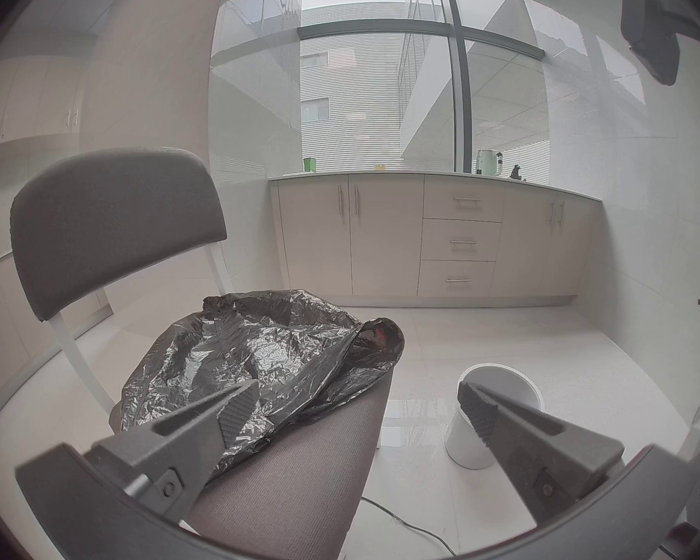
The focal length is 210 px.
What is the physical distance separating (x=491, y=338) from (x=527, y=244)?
0.587 meters

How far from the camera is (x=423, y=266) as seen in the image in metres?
1.130

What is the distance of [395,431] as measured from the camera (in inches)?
23.02

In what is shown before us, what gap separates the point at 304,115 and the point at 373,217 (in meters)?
1.095

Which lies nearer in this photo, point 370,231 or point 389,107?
point 370,231

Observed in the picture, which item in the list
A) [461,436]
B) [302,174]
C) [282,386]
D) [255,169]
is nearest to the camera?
[282,386]

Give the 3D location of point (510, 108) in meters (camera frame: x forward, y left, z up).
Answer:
(1.111, -1.238, 1.335)

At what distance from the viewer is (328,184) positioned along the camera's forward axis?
3.345ft

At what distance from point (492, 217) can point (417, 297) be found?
62.1cm

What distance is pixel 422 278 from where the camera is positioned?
115.7cm

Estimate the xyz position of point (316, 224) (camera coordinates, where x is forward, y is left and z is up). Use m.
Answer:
(1.108, 0.176, 0.297)

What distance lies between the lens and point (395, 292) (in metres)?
1.211

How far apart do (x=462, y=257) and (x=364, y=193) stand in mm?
626

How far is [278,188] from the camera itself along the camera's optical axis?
3.446ft

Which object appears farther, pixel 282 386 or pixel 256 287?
pixel 256 287

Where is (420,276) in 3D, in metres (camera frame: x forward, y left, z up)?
(1.152, -0.392, 0.022)

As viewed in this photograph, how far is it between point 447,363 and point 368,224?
30.19 inches

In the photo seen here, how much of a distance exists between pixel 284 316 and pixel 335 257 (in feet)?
2.681

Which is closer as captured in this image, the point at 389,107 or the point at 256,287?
the point at 256,287

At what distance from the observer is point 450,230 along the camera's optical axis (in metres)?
1.034

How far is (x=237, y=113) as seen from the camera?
0.679 metres

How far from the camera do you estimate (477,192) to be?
938 millimetres

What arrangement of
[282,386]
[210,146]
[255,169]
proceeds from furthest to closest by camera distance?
[255,169] > [210,146] > [282,386]
